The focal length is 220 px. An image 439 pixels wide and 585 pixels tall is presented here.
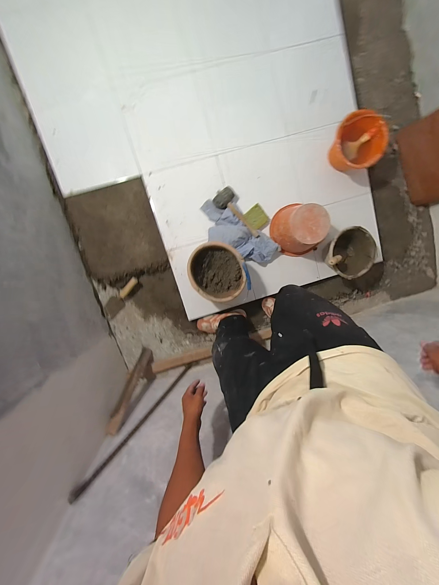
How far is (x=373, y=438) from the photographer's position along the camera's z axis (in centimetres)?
20.6

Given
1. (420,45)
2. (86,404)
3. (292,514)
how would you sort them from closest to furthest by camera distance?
(292,514)
(86,404)
(420,45)

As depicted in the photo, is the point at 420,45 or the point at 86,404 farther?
the point at 420,45

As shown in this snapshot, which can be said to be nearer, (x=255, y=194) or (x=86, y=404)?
(x=86, y=404)

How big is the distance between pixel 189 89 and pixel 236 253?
0.882m

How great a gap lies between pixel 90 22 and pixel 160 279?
1.273 metres

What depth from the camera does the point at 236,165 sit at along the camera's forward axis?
1.178 metres

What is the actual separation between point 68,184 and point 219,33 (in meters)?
1.077

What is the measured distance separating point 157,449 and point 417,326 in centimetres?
127.7

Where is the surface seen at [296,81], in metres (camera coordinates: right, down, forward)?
(0.421, -1.160, 1.188)

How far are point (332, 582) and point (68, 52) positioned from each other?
1.785 metres

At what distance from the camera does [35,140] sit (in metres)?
1.050

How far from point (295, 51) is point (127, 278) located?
1.524m

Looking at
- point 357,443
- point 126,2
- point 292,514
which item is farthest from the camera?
point 126,2

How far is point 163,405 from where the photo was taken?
1.035 metres

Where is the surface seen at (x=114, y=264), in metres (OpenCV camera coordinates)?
(-0.562, -0.147, 1.153)

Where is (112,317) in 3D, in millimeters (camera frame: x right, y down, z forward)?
(-617, 142, 1248)

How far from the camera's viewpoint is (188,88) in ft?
3.601

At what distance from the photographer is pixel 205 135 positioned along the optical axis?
3.694 ft

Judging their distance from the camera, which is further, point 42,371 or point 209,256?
point 209,256

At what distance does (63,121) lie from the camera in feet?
3.493

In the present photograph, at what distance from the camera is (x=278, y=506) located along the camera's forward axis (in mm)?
155

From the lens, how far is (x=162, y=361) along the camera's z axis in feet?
4.123
